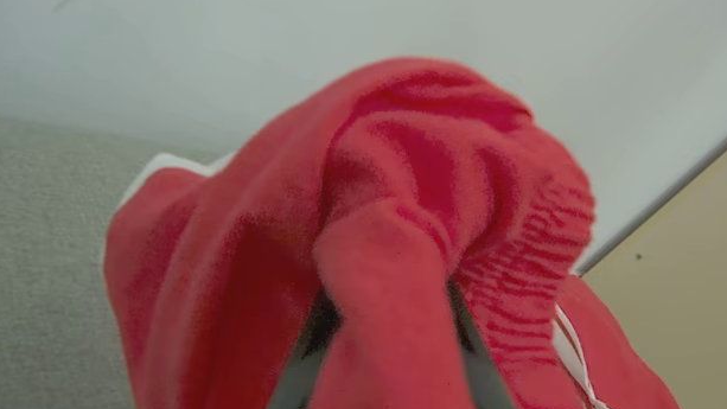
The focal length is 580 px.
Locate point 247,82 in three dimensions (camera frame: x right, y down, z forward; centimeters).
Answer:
(-11.0, -11.5, 55.4)

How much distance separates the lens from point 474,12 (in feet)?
2.08

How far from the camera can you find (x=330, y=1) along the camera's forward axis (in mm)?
539

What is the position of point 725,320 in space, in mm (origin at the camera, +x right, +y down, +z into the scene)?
(702, 226, 1095)

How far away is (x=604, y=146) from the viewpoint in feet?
3.20

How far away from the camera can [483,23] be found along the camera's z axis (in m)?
0.65

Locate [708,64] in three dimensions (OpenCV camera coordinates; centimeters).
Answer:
(57.7, -23.4, 95.7)

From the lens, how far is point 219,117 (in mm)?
569

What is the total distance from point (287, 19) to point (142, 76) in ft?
0.45

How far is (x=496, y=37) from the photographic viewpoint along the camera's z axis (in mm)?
676

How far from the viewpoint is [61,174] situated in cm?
29.0

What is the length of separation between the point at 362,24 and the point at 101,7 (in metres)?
0.24

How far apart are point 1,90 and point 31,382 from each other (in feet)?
1.11

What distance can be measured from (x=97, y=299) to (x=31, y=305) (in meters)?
0.03

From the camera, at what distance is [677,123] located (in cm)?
106.2

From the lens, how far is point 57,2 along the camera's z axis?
425 millimetres
